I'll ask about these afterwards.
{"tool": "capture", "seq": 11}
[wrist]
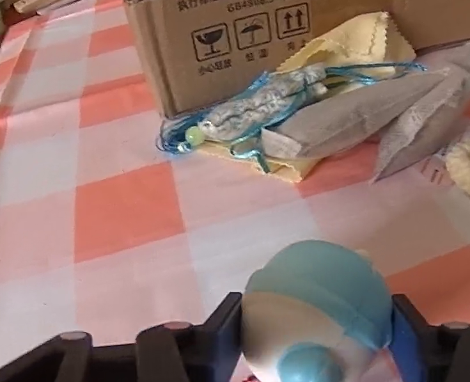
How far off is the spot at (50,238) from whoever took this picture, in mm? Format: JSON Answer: {"result_mm": 226}
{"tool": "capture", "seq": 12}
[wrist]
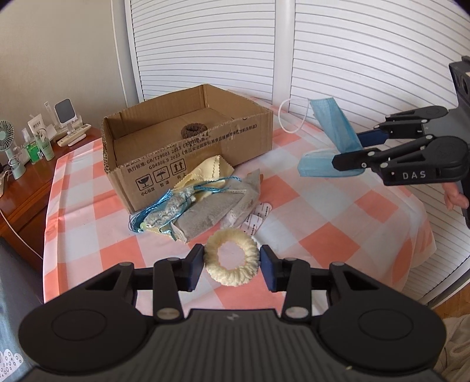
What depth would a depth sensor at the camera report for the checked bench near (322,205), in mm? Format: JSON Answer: {"result_mm": 283}
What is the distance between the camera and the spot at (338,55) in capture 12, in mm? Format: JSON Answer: {"result_mm": 377}
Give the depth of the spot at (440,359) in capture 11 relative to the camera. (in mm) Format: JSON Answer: {"result_mm": 92}
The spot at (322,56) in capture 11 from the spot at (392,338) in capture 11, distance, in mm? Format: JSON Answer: {"result_mm": 178}
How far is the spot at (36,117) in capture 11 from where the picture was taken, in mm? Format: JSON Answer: {"result_mm": 310}
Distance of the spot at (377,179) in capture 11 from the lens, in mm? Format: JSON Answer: {"result_mm": 219}
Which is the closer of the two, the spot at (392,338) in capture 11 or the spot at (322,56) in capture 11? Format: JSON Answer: {"result": "spot at (392,338) in capture 11"}
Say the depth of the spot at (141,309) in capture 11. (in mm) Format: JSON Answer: {"result_mm": 187}
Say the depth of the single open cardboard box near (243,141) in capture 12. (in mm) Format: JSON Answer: {"result_mm": 316}
